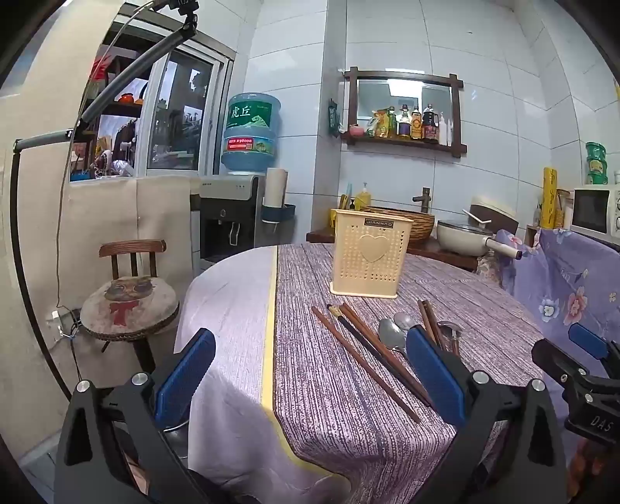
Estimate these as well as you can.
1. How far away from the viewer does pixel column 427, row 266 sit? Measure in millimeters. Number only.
684
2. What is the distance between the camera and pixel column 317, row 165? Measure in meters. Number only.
1.108
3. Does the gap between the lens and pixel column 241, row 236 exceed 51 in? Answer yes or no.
no
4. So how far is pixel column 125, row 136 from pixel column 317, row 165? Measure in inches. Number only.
38.2
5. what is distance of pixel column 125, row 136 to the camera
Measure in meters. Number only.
0.729
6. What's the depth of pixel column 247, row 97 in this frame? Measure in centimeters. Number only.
85.9
